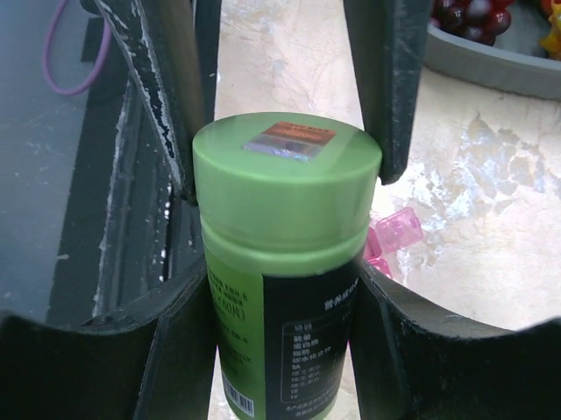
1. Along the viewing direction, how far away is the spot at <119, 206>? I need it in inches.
13.7 in.
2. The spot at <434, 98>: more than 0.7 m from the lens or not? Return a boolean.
false
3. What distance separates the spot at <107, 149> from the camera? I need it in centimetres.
The spot at <107, 149> sits about 36.9 cm away.
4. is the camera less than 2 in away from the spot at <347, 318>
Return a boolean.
false
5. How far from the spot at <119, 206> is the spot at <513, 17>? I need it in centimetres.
Roughly 45.1 cm.
